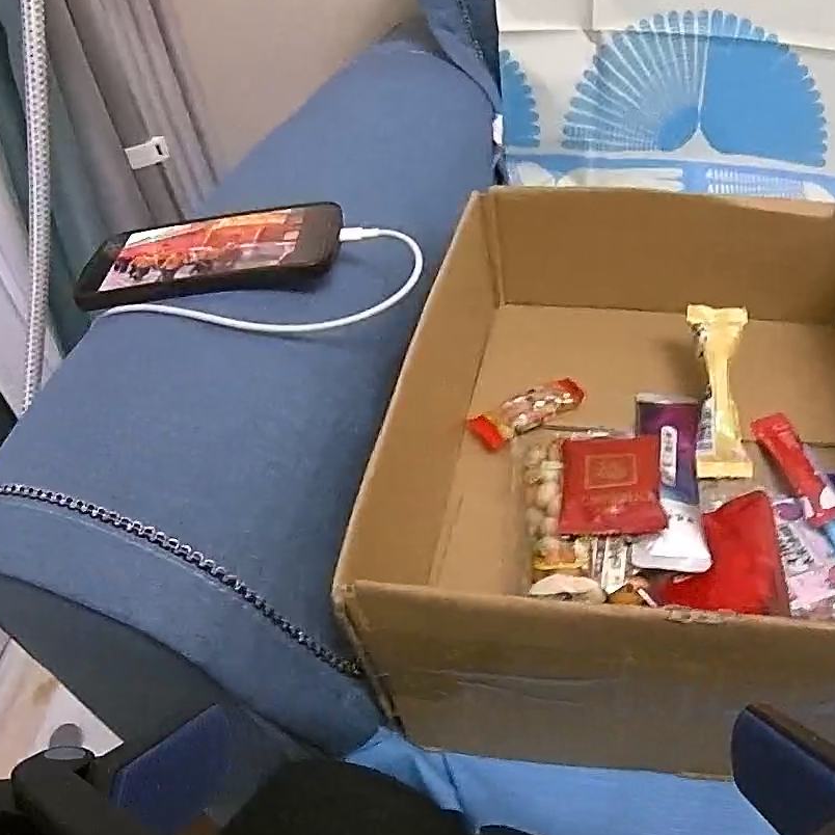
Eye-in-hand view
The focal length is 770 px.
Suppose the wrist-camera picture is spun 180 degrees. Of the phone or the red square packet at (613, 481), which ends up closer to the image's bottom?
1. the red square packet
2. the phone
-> 2
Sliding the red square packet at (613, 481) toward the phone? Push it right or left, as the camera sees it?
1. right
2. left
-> 2
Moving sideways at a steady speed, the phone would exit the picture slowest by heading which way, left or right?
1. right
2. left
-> 1
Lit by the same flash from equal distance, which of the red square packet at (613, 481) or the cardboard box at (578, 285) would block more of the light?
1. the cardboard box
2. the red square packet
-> 1
